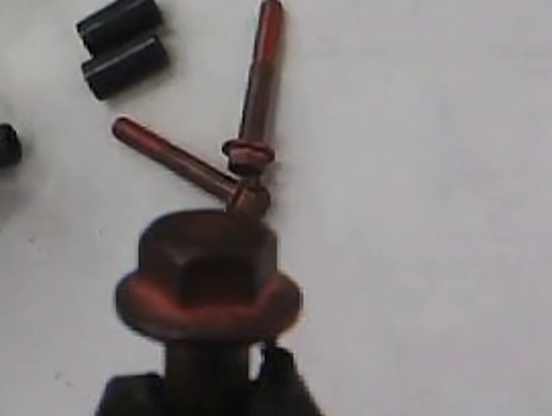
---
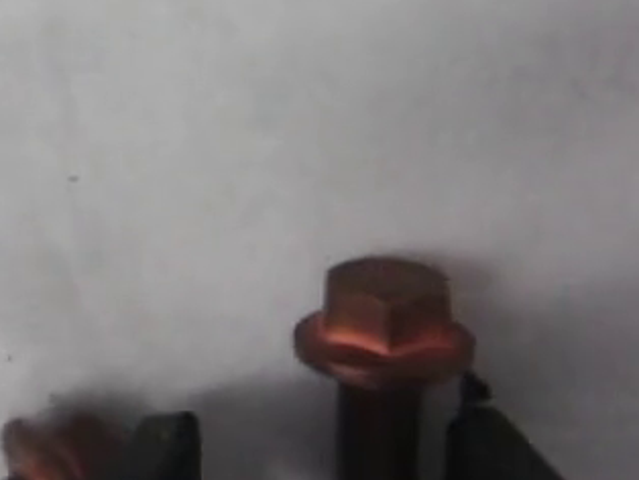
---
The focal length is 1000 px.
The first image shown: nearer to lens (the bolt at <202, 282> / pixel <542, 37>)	The bolt at <202, 282>
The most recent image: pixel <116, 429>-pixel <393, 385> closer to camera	Pixel <393, 385>
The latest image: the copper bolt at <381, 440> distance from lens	11.3 cm
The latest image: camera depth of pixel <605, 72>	12.0 cm
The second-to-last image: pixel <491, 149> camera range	38.7 cm
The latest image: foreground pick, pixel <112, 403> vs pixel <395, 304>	Pixel <395, 304>
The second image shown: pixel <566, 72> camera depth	12.0 cm
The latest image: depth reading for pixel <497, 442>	10.5 cm
